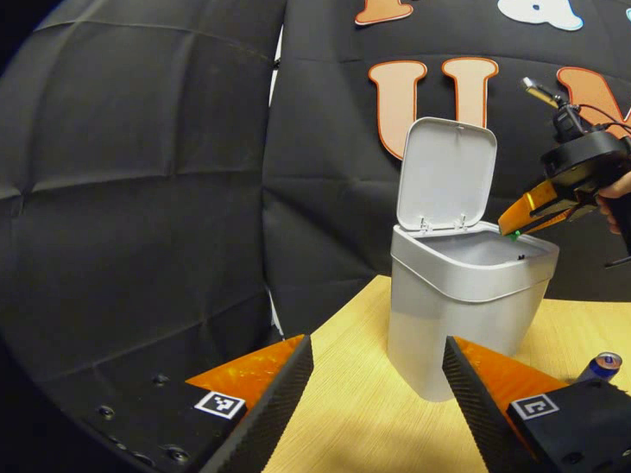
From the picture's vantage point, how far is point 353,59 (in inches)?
24.84

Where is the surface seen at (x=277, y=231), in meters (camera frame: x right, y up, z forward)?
(-0.122, 0.016, 0.873)

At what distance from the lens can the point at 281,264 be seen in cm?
91.4

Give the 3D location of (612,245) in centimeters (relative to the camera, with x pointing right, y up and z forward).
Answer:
(74.9, -5.3, 39.9)

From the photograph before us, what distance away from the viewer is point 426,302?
34.4 cm

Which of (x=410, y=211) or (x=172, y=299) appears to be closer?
(x=410, y=211)

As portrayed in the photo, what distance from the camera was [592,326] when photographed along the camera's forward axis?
1.295 ft

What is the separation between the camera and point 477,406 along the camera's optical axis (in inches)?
2.91

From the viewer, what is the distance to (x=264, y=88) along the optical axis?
0.716 metres

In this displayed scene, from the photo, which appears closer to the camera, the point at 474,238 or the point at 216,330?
the point at 474,238

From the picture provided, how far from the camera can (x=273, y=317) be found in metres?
0.983

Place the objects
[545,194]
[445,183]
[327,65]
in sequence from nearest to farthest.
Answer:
[545,194]
[445,183]
[327,65]

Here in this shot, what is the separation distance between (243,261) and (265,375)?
2.425 feet

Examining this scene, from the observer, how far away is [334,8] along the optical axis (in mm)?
590

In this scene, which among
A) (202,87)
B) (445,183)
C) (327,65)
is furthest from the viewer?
(327,65)

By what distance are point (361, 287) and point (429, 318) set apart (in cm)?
54.4

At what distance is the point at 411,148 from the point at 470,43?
43.9cm

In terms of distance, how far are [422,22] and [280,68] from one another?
1.454 ft

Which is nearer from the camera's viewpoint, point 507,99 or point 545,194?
point 545,194

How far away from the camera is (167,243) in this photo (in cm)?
59.3

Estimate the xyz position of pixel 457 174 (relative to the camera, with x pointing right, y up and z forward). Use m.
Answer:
(0.250, 0.124, 0.431)

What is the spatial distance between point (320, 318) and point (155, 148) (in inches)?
31.23

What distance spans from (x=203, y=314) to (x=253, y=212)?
36.9 centimetres
